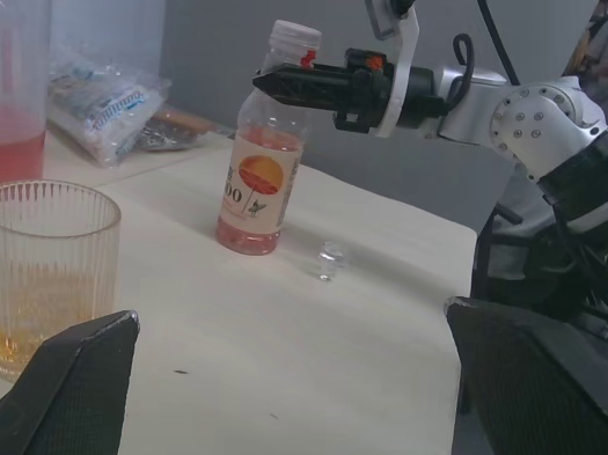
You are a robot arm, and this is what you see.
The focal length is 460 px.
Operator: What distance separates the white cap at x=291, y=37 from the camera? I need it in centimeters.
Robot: Approximately 36.0 centimeters.
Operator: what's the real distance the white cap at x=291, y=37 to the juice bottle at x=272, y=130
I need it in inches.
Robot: Approximately 2.8 inches.
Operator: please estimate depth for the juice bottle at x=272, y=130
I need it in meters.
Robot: Approximately 0.388 meters.
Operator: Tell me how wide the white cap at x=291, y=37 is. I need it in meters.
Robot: Approximately 0.021 meters.
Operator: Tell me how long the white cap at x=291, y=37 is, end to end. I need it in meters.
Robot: Approximately 0.040 meters.
